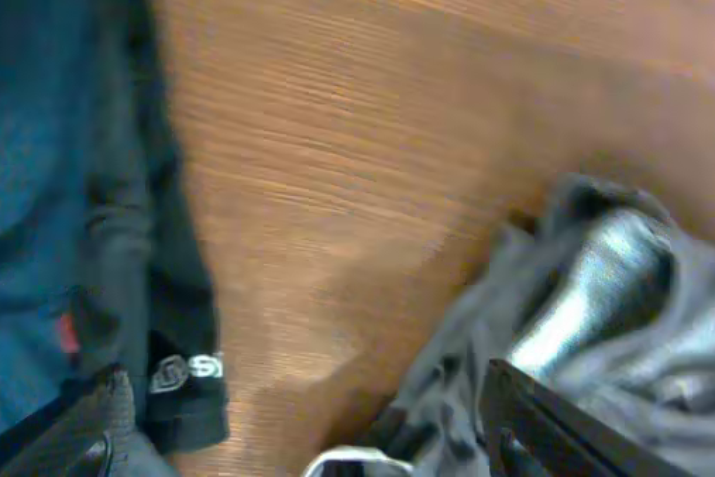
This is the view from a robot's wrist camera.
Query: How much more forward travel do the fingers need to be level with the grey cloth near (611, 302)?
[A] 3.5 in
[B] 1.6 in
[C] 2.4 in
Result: A
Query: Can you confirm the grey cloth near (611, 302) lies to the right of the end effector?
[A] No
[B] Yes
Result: B
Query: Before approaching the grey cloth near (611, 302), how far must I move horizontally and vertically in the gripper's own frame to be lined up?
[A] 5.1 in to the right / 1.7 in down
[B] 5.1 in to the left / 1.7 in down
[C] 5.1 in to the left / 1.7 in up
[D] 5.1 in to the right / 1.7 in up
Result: A
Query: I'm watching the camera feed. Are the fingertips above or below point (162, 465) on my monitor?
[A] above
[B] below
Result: A
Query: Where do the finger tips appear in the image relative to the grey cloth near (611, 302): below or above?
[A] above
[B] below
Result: B
